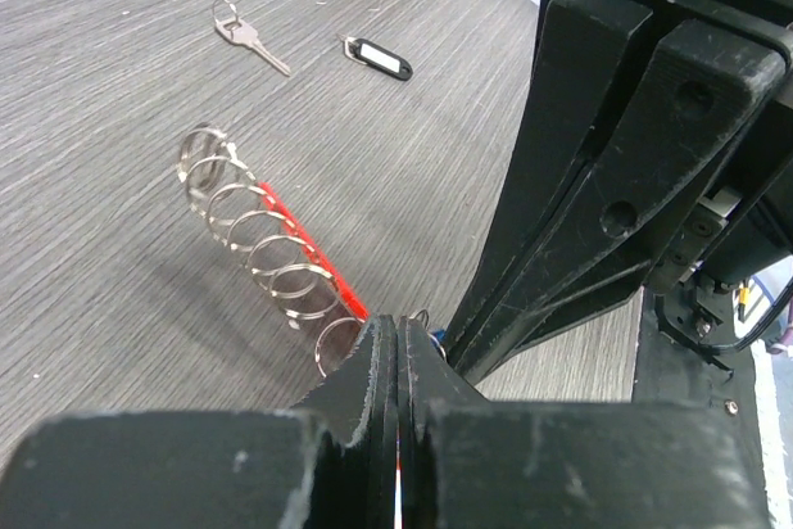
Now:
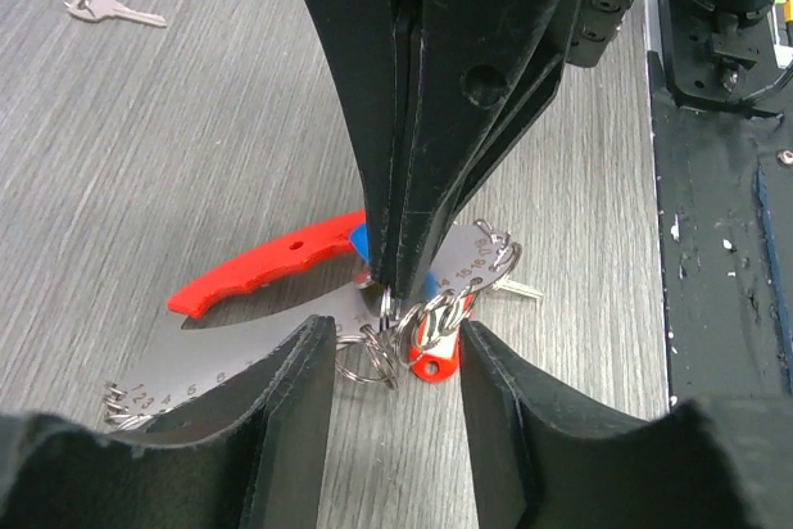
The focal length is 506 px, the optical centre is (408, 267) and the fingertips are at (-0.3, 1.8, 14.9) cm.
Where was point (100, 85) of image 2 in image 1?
[216, 92]
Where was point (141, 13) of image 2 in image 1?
[273, 57]
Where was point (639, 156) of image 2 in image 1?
[625, 356]
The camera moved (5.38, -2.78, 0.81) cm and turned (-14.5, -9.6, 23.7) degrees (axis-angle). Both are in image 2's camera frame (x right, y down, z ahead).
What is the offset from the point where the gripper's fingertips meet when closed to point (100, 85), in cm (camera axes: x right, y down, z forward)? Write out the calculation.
In image 1: (216, 92)
Lens distortion: small
With the camera's turn undone = (216, 92) rotated by (14.5, 9.6, -23.7) degrees = (210, 36)
Parallax in x = 210 - 100 = 110 px
Pixels from centre = 210 - 408 = -198 px
Depth = (focal length × move right - pixels from centre × move ahead) / parallax = (506 × 5.38 - (-198) × 0.81) / 110 = (2722.28 - (-160.38)) / 110 = 2882.66 / 110 = 26.2 cm
Right of the camera ≈ -16.2 cm
Down from the camera ≈ -9.6 cm
Offset = (right, down, depth) - fingertips = (-16.2, -9.6, 26.2) - (-0.3, 1.8, 14.9) = (-15.9, -11.4, 11.3) cm
Between the fingers? no
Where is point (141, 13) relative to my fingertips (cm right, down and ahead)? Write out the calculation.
In image 1: (273, 57)
Lens distortion: small
With the camera's turn undone = (273, 57) rotated by (14.5, 9.6, -23.7) degrees = (241, -30)
Parallax in x = 241 - 141 = 100 px
Pixels from centre = 241 - 408 = -167 px
Depth = (focal length × move right - pixels from centre × move ahead) / parallax = (506 × 5.38 - (-167) × 0.81) / 100 = (2722.28 - (-135.27)) / 100 = 2857.55 / 100 = 28.6 cm
Right of the camera ≈ -15.3 cm
Down from the camera ≈ -14.6 cm
Offset = (right, down, depth) - fingertips = (-15.3, -14.6, 28.6) - (-0.3, 1.8, 14.9) = (-15.0, -16.4, 13.7) cm
Between the fingers? no
